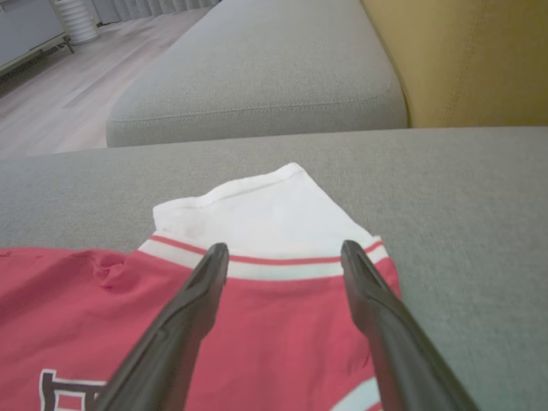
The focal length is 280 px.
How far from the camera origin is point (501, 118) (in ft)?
1.221

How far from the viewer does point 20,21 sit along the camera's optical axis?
2.161 meters

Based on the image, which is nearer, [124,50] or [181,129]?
[181,129]

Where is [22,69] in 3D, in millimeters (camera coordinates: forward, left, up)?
(2456, 2156, 1169)

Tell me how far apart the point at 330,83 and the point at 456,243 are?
1.244ft

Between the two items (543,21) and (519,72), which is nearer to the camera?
(543,21)

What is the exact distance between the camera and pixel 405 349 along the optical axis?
62 mm

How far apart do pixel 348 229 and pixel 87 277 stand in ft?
0.594

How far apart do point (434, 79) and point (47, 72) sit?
114.75 inches

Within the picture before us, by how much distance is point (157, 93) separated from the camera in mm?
537

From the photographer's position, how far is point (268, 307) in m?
0.154

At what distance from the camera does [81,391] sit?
142 millimetres

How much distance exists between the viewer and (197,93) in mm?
514

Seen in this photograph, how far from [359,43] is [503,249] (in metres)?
0.547

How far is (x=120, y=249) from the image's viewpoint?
0.701 ft

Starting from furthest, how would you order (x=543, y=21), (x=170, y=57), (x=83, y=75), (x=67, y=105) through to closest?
(x=83, y=75), (x=67, y=105), (x=170, y=57), (x=543, y=21)

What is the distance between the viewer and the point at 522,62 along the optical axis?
0.326 metres

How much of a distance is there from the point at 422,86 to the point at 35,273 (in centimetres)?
52.6

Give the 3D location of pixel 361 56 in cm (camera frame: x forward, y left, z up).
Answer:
(53.6, -16.2, 27.5)

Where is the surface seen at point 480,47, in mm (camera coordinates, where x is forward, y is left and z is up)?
(336, -246, 189)

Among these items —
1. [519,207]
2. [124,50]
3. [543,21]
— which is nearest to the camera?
[519,207]

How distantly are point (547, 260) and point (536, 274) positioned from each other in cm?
1.5

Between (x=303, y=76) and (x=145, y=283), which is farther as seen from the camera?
(x=303, y=76)
